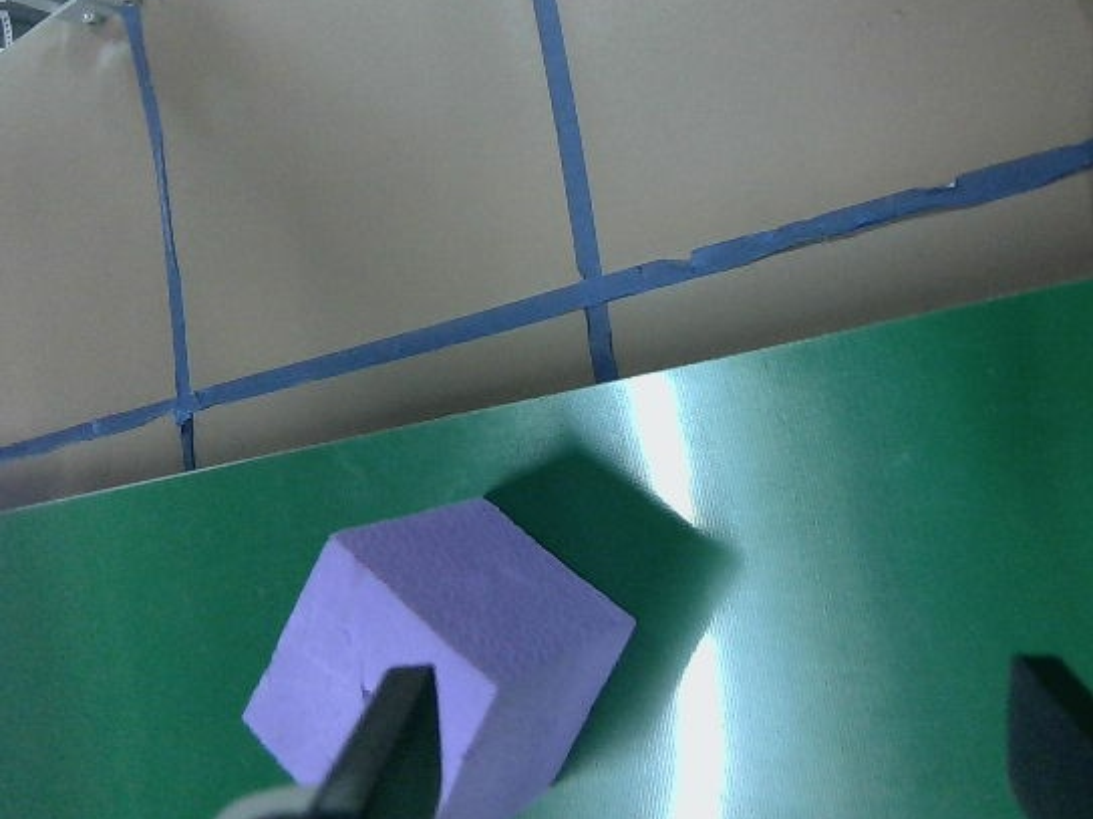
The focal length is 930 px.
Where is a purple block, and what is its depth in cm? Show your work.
Location: (445, 586)
Edge pixels: (302, 596), (575, 733)
Size in pixels = sqrt((575 - 302)^2 + (733 - 596)^2) = 305 px
Actual size: about 8.2 cm
Depth = focal length * actual size / size in pixels = 930 * 8.2 / 305 = 25.0 cm
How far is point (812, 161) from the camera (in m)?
0.304
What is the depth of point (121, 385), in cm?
48.9
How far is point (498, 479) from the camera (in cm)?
27.8
